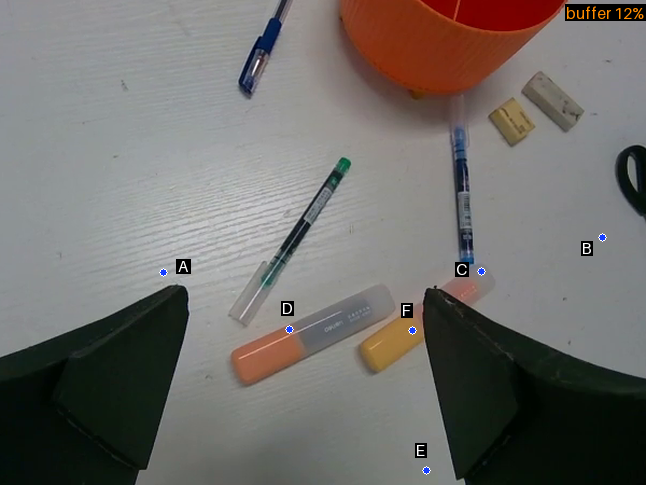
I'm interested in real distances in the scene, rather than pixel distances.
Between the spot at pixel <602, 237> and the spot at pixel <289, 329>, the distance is twenty-eight centimetres.
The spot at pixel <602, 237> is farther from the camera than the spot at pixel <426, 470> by seven centimetres.
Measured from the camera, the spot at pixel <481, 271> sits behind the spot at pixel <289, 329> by five centimetres.
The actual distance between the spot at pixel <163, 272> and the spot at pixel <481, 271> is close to twenty-three centimetres.
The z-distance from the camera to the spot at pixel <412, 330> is twenty-nine centimetres.
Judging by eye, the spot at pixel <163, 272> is twenty-eight centimetres from the camera.
